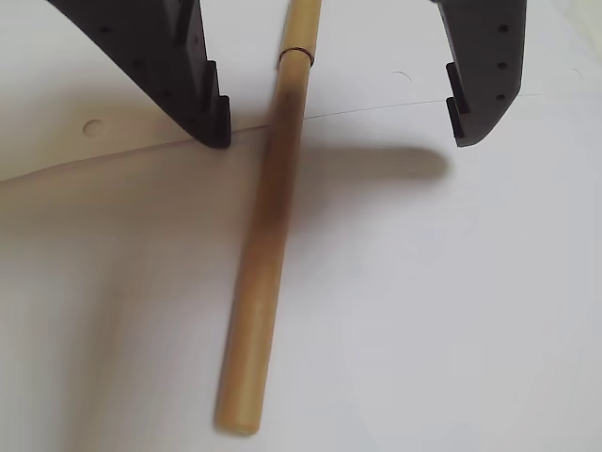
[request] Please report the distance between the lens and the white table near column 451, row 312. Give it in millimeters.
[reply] 87 millimeters
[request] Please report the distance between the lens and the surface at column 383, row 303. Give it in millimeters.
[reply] 88 millimeters
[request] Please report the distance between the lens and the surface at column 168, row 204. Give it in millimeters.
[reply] 97 millimeters
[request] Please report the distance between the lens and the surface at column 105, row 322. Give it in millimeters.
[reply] 84 millimeters
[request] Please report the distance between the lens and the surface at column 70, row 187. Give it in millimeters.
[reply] 97 millimeters
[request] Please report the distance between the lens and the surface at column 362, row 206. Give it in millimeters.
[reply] 98 millimeters
